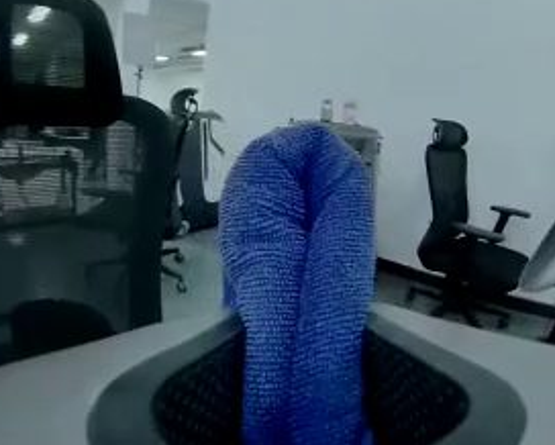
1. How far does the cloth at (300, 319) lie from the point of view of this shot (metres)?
0.097 metres
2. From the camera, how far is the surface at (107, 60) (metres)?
0.303 metres
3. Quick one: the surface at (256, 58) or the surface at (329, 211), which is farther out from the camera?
the surface at (256, 58)
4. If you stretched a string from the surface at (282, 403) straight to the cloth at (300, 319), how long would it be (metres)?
0.028 metres
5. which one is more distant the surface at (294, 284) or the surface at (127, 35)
the surface at (127, 35)
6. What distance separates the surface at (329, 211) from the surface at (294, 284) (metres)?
0.027 metres
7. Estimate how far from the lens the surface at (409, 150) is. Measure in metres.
1.898 metres
